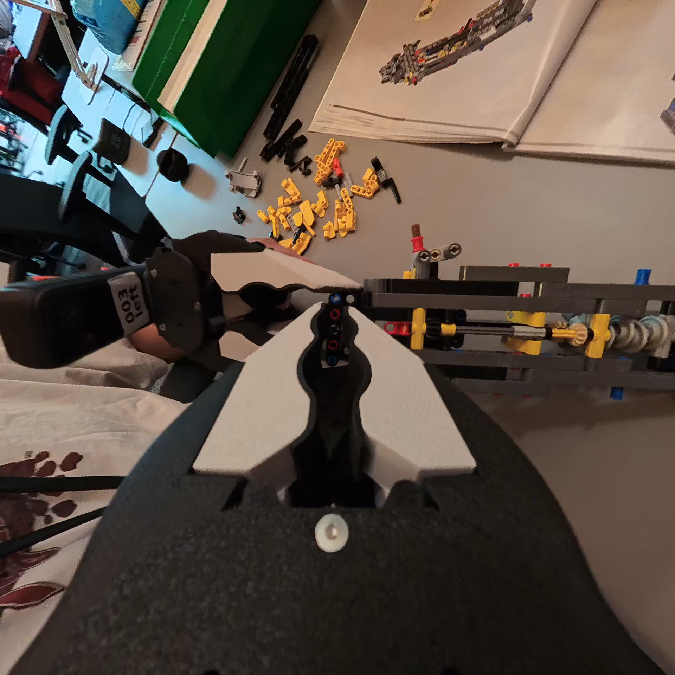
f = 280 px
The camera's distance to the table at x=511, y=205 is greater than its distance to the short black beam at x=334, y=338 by 0.092 meters.
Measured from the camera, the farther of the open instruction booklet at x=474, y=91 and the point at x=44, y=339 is the open instruction booklet at x=474, y=91.
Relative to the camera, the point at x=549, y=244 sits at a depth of 0.221 meters.
